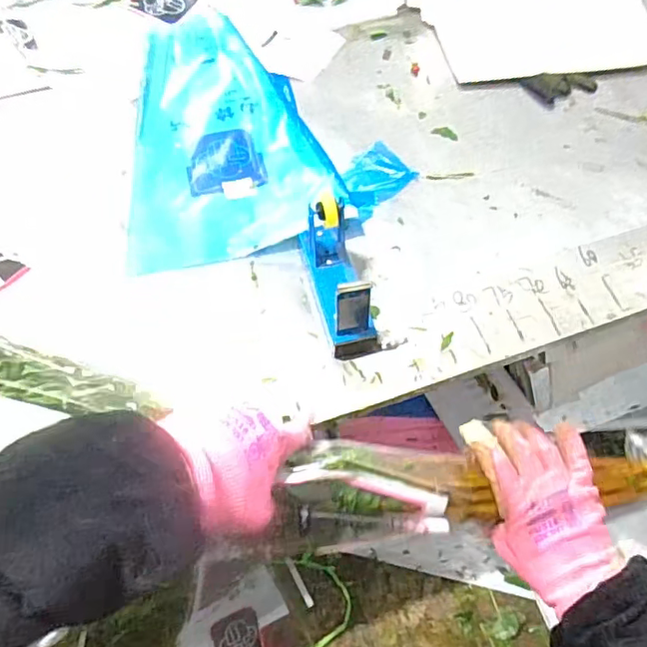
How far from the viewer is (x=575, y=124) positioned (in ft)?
3.146

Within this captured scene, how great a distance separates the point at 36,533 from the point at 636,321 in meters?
1.217

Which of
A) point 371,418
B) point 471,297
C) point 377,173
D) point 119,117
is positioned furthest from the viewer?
point 371,418

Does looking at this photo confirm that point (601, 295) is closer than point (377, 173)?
Yes

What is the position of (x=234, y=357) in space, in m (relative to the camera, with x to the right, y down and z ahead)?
(-0.119, 0.046, 0.749)

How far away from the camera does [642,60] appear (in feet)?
3.282

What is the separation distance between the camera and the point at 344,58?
1.067 m

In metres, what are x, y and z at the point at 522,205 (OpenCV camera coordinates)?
(0.301, -0.179, 0.852)

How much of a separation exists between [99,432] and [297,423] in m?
0.402

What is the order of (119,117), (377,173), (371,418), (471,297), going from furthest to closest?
1. (371,418)
2. (119,117)
3. (377,173)
4. (471,297)

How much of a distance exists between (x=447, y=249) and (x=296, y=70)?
0.486m

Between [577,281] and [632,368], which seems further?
[632,368]

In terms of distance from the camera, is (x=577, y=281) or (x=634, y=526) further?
(x=634, y=526)

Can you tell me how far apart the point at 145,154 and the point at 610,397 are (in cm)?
109.6

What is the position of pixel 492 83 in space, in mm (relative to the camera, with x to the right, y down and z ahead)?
(300, -426, 1000)

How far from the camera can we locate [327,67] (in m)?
1.051

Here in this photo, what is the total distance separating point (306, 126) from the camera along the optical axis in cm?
95.0

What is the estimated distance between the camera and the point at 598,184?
34.78 inches

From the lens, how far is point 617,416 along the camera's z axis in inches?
50.34

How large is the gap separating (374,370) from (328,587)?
30.57 inches

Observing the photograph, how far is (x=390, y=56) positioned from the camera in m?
1.064

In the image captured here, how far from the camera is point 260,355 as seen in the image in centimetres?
75.3

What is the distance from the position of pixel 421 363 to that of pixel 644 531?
3.180 ft
